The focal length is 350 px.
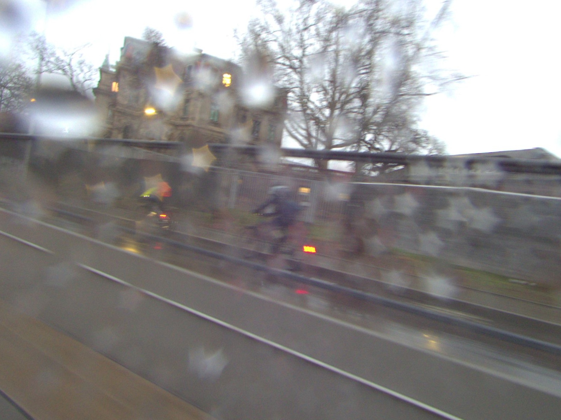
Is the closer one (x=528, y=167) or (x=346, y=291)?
(x=346, y=291)

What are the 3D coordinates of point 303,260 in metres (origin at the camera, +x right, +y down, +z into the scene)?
(0.47, 1.02, 7.14)

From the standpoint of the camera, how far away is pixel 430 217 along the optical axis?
1023 centimetres

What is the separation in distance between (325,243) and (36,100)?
18.5m

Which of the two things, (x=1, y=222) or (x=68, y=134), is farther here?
(x=68, y=134)

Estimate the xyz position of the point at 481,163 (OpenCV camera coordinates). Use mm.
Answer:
(20364, -4472, 35155)

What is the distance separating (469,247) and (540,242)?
154 cm

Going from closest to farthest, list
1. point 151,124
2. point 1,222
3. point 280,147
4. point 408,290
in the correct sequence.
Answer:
point 1,222
point 408,290
point 151,124
point 280,147

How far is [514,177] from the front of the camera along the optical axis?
31086 mm

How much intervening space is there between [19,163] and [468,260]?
993 centimetres

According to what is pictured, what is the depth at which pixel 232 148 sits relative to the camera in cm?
3236

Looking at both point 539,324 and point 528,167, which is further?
point 528,167

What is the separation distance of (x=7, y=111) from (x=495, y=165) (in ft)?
132

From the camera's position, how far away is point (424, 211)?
10453 mm

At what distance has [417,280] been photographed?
8.38 m

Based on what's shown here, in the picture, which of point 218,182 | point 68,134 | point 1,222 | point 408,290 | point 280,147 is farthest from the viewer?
point 280,147

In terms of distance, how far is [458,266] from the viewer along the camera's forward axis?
30.3 feet

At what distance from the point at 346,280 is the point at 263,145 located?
52.2 metres

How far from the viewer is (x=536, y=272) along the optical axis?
8445mm

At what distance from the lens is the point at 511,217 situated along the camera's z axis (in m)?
8.85

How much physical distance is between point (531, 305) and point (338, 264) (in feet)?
13.3

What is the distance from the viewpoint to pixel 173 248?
2987mm

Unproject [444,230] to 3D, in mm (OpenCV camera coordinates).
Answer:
(4651, 569, 9769)
